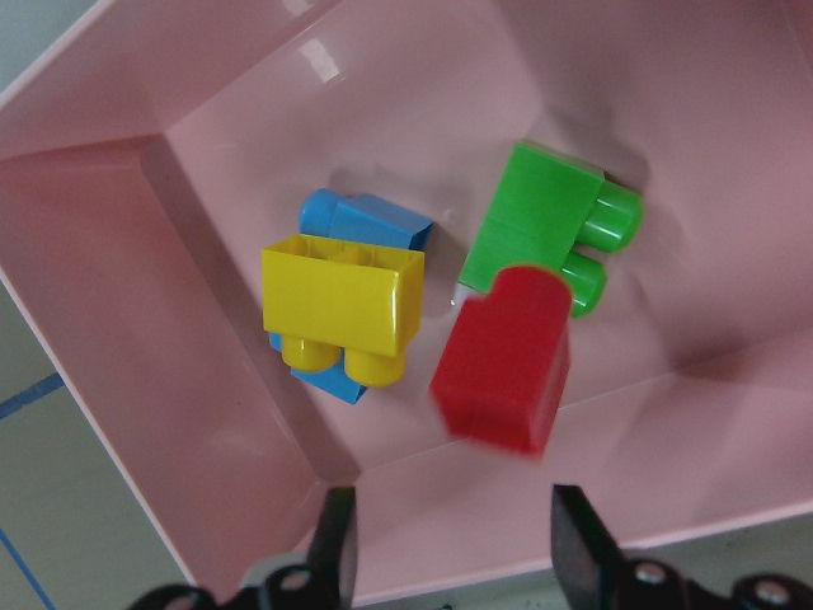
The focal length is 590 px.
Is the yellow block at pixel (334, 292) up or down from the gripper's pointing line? up
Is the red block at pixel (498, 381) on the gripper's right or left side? right
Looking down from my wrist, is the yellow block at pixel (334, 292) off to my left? yes
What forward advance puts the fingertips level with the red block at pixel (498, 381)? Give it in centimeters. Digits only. 3.8
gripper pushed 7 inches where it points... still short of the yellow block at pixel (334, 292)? no
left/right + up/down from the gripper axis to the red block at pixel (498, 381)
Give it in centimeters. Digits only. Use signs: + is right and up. [1.7, 3.0]
